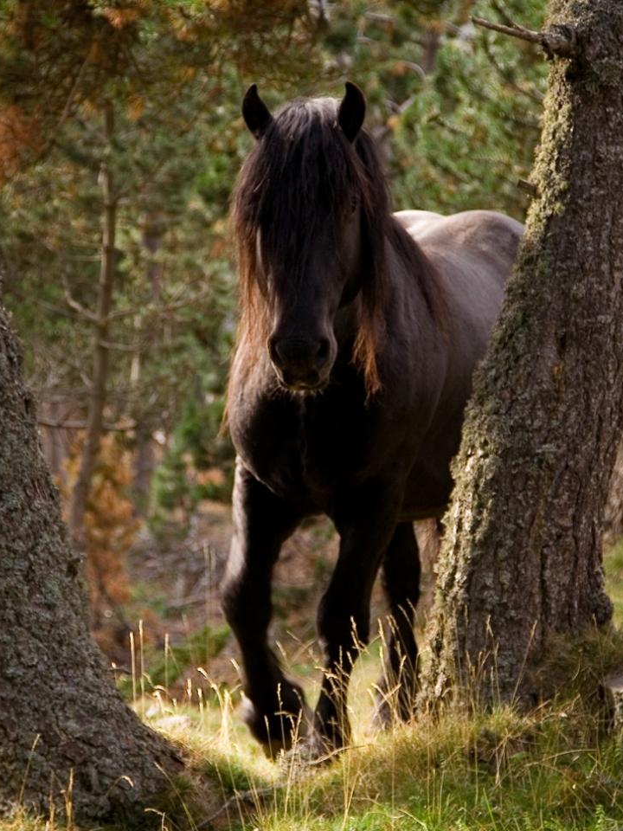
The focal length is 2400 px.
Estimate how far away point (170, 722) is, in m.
11.742
